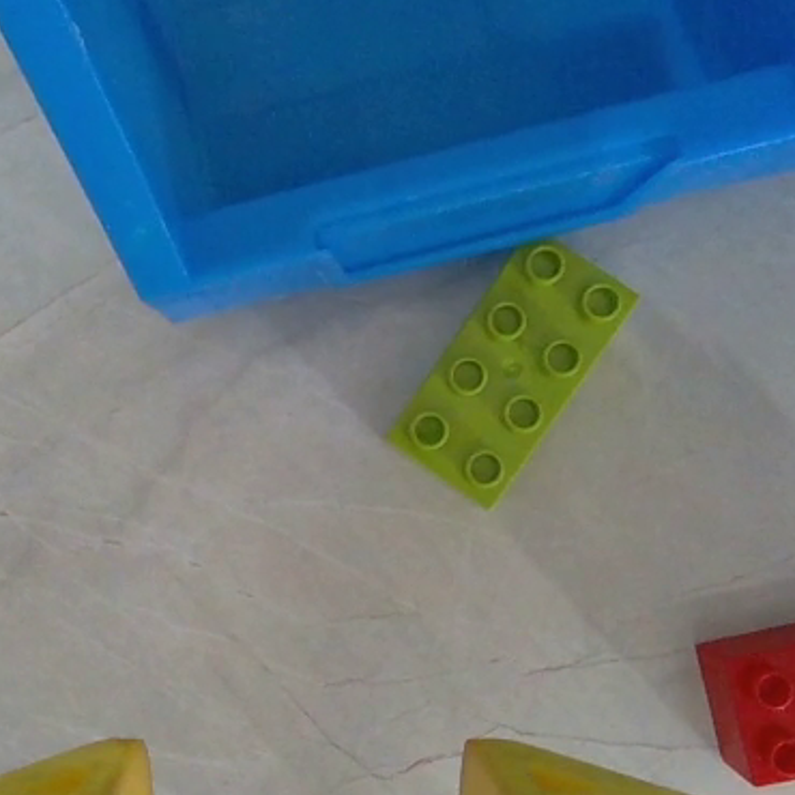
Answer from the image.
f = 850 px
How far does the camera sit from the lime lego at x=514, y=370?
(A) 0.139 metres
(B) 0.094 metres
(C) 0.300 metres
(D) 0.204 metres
D
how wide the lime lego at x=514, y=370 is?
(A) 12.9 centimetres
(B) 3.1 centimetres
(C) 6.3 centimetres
B
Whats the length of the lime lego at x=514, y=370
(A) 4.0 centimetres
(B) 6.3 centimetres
B
